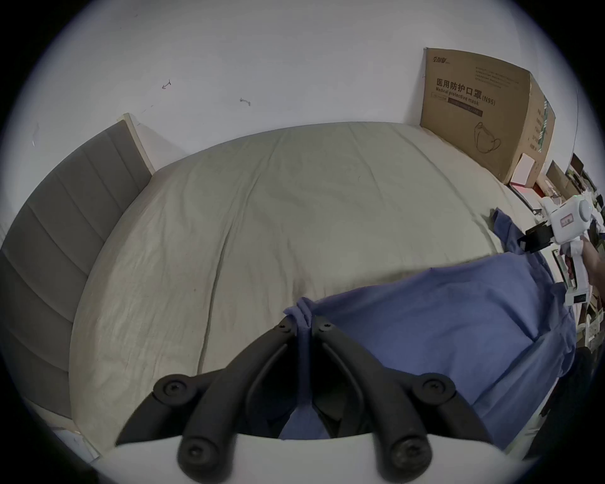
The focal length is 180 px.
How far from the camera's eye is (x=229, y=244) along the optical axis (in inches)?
11.13

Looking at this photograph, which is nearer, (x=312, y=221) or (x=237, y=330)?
(x=237, y=330)

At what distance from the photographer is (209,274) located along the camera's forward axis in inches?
9.80

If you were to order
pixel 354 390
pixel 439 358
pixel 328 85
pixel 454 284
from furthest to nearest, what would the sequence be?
pixel 328 85 > pixel 454 284 > pixel 439 358 > pixel 354 390

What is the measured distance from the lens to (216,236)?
30.0cm

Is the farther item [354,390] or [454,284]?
[454,284]

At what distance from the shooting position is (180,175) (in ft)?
1.772

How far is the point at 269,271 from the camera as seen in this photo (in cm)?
24.3

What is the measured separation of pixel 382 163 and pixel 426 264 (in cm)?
30.9

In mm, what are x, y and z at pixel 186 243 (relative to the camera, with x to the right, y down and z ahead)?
(-225, 0, 299)

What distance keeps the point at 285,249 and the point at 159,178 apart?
751 millimetres

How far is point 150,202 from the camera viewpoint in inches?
17.81

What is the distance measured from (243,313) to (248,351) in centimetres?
15.3

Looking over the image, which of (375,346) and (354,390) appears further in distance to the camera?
(375,346)

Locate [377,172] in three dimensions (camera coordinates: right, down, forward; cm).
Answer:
(17.7, -16.8, 38.1)

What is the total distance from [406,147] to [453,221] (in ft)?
1.180

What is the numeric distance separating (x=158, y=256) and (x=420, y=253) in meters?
0.473

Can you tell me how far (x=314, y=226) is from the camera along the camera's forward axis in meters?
0.287

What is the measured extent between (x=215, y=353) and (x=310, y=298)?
0.138 metres

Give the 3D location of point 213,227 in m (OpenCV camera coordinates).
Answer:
(-0.171, -0.029, 0.316)

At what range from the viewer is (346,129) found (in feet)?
2.056

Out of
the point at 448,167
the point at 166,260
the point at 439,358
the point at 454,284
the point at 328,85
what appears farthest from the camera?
the point at 328,85

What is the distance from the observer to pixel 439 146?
0.517 meters
